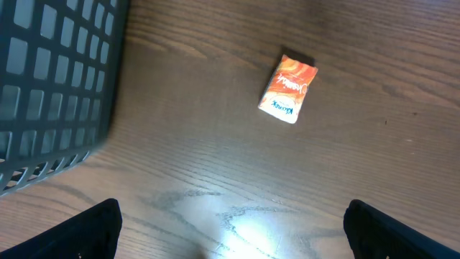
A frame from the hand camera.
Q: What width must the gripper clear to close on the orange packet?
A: Roughly 4.6 centimetres
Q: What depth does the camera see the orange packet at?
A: Roughly 28.4 centimetres
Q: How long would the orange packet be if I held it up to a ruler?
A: Roughly 7.3 centimetres
